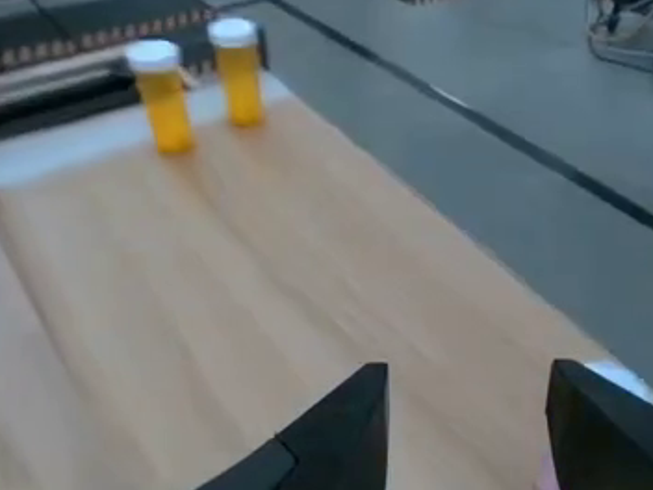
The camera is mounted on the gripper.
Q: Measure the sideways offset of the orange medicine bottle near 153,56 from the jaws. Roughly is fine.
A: Left 6 inches
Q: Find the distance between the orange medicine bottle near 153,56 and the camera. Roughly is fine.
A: About 13 inches
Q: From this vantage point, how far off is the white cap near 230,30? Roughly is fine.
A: About 14 inches
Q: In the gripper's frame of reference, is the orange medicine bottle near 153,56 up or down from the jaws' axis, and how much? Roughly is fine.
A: Up 2 inches
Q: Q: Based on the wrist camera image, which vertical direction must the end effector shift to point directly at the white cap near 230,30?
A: Up
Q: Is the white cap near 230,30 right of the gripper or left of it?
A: Left
